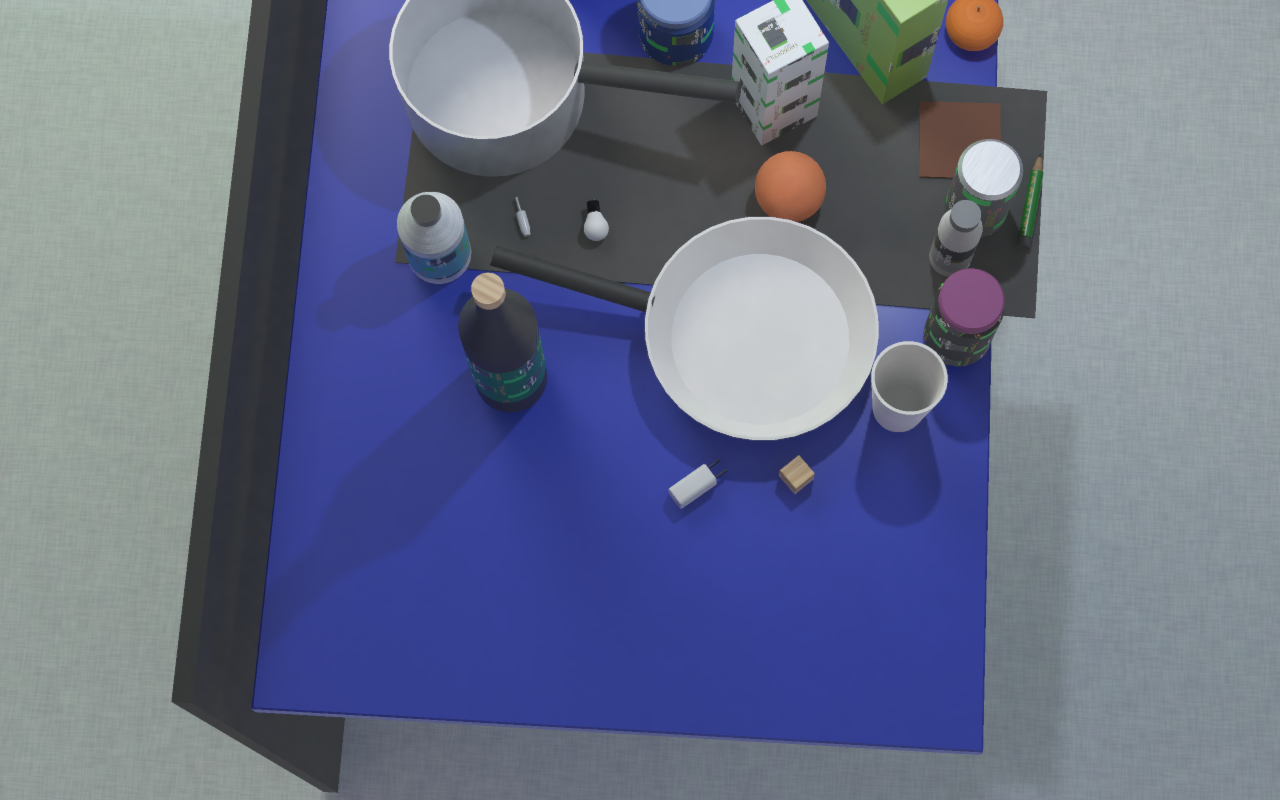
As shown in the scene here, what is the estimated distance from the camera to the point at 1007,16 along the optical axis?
334.2 cm

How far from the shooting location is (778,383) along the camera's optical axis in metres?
2.308

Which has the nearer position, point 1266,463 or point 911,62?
point 911,62

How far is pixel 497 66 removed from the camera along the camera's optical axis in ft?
7.891

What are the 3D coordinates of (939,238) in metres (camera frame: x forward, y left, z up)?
(2.267, -0.305, 0.165)

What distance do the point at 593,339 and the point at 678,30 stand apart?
334mm

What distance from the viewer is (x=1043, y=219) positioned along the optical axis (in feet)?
10.686

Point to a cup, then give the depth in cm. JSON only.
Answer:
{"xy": [906, 385], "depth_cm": 230.5}

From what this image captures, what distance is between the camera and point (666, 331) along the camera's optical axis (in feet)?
7.596

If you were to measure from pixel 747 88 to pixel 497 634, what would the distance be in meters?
0.619

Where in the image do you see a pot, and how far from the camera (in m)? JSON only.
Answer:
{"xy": [508, 80], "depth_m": 2.401}

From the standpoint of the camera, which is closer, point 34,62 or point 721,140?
point 721,140

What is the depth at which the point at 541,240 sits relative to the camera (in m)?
2.357

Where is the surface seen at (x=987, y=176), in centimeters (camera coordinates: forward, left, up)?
(223.9, -35.0, 22.5)

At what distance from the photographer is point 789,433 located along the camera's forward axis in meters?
2.254

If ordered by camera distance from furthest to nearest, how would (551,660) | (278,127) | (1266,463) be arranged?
(1266,463)
(278,127)
(551,660)

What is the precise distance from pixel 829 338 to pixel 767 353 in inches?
2.63

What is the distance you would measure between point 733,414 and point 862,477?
5.81 inches

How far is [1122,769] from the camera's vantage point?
10.001 feet
